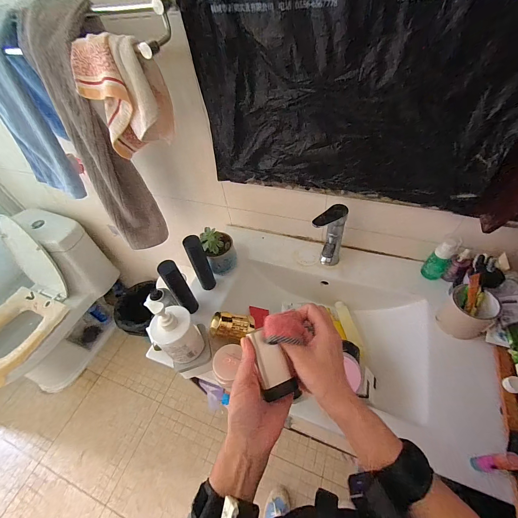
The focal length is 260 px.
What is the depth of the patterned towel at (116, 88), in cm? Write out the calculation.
Edge pixels: (90, 33), (152, 142)
Real size: about 24.8 cm
Size in pixels = sqrt((152 - 90)^2 + (142 - 33)^2) = 125 px
Distance from the camera = focal length * real size / size in pixels = 260 * 24.8 / 125 = 51.6 cm
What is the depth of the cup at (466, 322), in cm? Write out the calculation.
Edge pixels: (487, 291), (453, 337)
Real size: about 12.5 cm
Size in pixels = sqrt((487 - 453)^2 + (337 - 291)^2) = 57 px
Distance from the camera = focal length * real size / size in pixels = 260 * 12.5 / 57 = 57.0 cm
